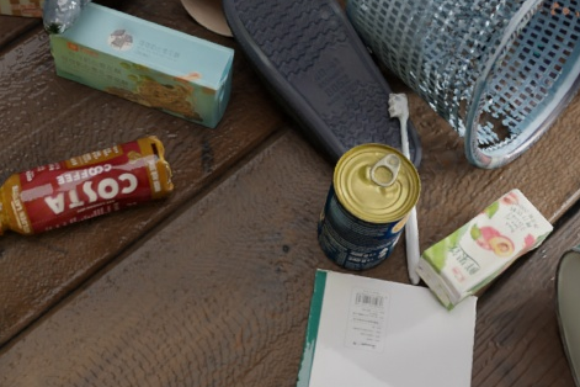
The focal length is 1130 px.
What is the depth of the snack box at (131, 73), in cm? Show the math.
Edge pixels: (51, 34), (230, 95)
Physical size ≈ 18.2 cm
Size in the image = √((230 - 51)² + (95 - 34)²) = 189 px
Depth = focal length · physical size / size in the image = 1130 · 18.2 / 189 = 108.8 cm
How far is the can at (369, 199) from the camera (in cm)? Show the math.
Edge pixels: (387, 146), (351, 270)
Physical size ≈ 11.5 cm
Size in the image = √((387 - 351)² + (270 - 146)²) = 129 px
Depth = focal length · physical size / size in the image = 1130 · 11.5 / 129 = 100.7 cm
